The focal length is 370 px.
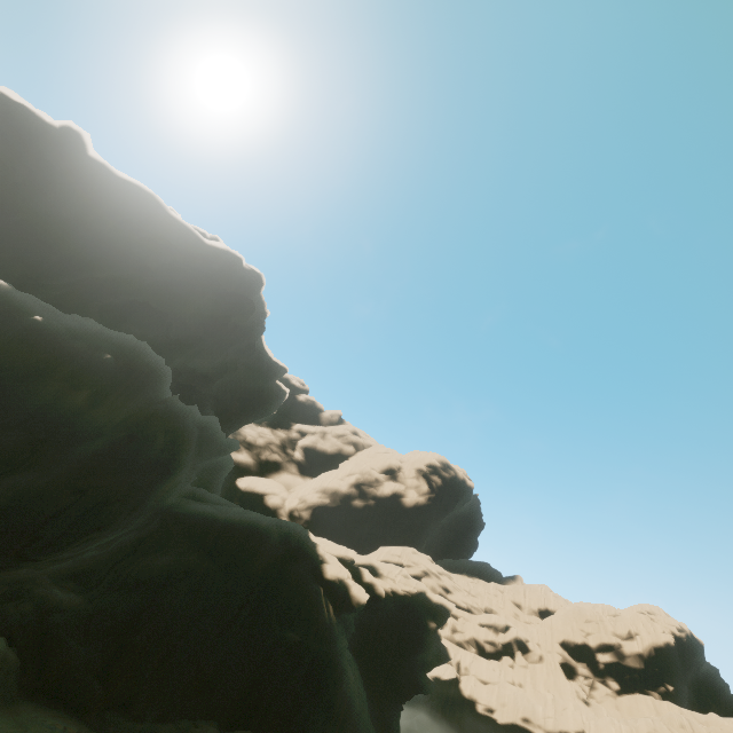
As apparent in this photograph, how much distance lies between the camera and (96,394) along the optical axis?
53.7ft

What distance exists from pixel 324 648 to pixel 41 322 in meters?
21.9

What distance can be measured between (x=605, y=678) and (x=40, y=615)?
56.7m

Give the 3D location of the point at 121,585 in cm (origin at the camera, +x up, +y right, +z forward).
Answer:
(-1040, -1159, 1738)

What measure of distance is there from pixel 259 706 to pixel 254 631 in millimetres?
3096

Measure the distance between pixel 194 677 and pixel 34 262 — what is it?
32.0 meters

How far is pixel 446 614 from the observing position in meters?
32.5

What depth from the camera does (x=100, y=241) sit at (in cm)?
3155

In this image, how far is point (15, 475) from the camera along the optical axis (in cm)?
1489

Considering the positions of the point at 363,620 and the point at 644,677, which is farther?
the point at 644,677

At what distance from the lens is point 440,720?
4075 centimetres

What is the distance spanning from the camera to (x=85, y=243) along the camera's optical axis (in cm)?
3119

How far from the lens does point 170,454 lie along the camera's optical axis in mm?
19328

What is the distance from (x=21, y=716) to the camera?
11.9 m

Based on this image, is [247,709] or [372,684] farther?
[372,684]

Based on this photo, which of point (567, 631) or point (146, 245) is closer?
point (146, 245)

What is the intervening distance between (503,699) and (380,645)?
20874 mm

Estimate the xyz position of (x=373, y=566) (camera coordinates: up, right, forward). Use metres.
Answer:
(-16.62, 0.62, 30.48)

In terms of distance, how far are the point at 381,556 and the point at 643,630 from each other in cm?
3545

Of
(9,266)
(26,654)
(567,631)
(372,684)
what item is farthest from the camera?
(567,631)

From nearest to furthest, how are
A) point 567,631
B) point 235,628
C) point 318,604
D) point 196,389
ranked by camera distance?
1. point 235,628
2. point 318,604
3. point 196,389
4. point 567,631

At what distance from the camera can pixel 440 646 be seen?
106 feet

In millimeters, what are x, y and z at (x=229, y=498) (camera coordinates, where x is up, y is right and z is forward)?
(-27882, -28848, 77250)
